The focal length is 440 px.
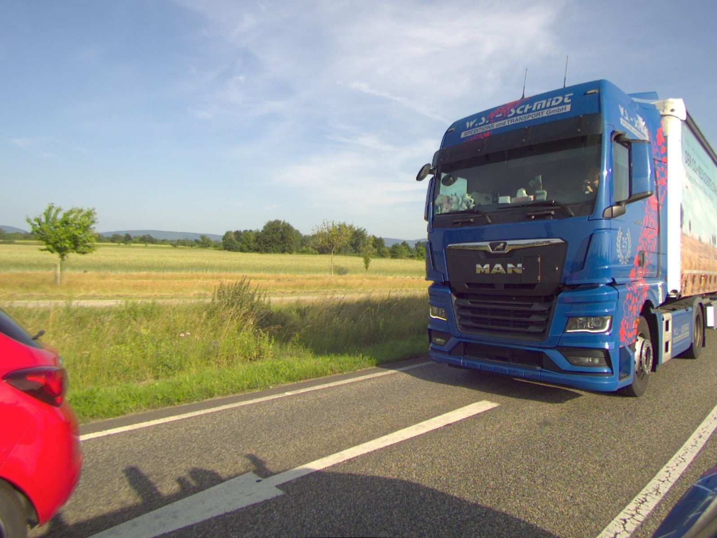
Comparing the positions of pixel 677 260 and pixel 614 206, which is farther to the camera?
pixel 677 260

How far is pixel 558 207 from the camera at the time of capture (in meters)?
5.00

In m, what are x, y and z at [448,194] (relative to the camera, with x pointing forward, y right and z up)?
(6.21, 1.25, 0.99)

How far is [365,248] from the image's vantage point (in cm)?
4800

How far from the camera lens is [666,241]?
20.7 ft

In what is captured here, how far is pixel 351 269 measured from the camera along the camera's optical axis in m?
52.9

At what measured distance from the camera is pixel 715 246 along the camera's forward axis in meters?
9.06

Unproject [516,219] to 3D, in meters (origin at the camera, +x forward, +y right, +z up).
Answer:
(5.37, 1.89, 0.57)

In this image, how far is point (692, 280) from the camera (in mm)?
7051

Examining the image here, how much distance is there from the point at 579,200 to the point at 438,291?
6.79 feet

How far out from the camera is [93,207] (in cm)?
2364

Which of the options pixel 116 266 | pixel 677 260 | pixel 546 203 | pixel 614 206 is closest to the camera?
pixel 614 206

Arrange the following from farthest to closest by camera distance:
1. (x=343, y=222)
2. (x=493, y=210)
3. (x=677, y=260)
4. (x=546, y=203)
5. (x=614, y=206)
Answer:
1. (x=343, y=222)
2. (x=677, y=260)
3. (x=493, y=210)
4. (x=546, y=203)
5. (x=614, y=206)

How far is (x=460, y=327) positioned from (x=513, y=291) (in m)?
0.87

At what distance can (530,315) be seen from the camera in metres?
5.18

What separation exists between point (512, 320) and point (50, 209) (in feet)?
83.4

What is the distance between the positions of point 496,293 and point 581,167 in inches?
104

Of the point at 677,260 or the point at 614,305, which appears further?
the point at 677,260

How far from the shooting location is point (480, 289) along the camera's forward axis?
18.7ft

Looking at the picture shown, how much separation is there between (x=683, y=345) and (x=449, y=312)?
3.90 meters

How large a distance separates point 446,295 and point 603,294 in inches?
74.9

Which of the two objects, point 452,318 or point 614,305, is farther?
point 452,318

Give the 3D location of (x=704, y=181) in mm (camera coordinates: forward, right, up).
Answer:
(7980, 6118, 1491)
